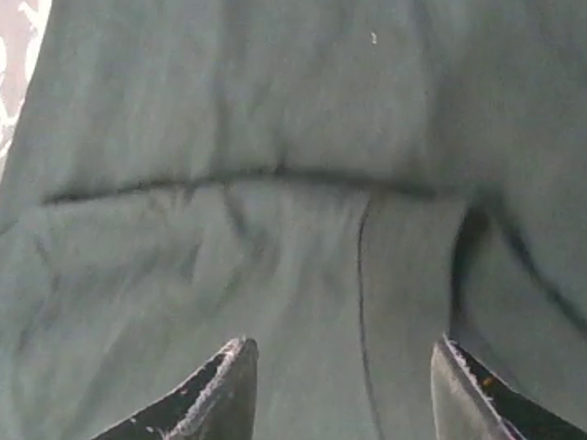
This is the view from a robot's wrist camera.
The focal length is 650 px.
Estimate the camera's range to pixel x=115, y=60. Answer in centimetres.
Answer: 22.5
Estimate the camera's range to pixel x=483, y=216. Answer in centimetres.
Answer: 16.9
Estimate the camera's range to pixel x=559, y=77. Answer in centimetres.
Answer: 15.3
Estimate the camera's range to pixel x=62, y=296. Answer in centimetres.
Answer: 26.3
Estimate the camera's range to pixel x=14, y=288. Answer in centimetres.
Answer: 27.8
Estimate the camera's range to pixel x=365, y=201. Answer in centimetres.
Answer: 18.7
